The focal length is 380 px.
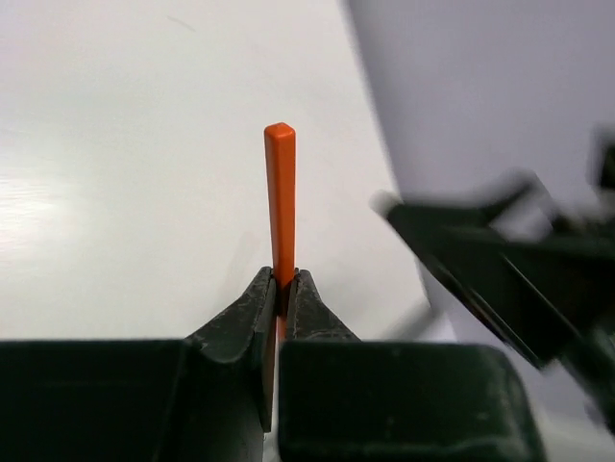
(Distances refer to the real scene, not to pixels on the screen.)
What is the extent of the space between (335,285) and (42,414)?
1.735ft

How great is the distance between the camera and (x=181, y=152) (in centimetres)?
40.5

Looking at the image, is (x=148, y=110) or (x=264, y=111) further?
(x=264, y=111)

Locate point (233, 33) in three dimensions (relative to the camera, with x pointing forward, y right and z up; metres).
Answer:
(0.495, -0.088, 0.266)

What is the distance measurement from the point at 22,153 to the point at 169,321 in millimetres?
189

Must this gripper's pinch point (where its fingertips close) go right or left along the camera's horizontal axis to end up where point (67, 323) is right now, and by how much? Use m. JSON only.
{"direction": "left", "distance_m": 0.183}

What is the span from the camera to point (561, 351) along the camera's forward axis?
173 millimetres

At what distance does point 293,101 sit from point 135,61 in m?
0.236

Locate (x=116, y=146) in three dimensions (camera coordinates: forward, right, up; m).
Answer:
(0.357, -0.175, 0.083)

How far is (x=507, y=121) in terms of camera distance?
24.58 inches

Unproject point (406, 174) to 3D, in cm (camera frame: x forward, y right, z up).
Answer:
(75.8, 21.4, 12.0)

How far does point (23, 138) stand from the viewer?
0.303m

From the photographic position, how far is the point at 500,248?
169 mm

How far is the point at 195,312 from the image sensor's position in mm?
384

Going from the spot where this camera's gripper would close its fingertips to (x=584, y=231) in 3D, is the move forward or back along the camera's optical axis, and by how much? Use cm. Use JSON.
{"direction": "forward", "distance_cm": 2.1}

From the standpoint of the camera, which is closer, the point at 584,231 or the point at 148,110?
the point at 584,231

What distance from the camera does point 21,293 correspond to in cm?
28.4

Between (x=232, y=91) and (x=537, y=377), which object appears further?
(x=537, y=377)

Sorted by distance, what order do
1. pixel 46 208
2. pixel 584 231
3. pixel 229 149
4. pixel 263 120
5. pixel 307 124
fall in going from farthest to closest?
pixel 307 124 > pixel 263 120 > pixel 229 149 > pixel 46 208 > pixel 584 231

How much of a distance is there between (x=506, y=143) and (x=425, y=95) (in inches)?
6.68

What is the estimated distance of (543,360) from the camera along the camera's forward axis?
0.172 meters

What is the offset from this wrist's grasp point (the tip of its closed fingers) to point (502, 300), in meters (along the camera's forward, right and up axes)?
(0.022, 0.098, -0.014)

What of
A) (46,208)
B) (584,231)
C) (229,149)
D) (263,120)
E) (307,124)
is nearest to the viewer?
(584,231)

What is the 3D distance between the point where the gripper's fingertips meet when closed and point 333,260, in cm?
41.2

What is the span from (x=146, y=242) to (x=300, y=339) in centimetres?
31.8

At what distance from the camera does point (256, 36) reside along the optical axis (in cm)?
52.4

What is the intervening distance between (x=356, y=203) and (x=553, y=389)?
19.38 inches
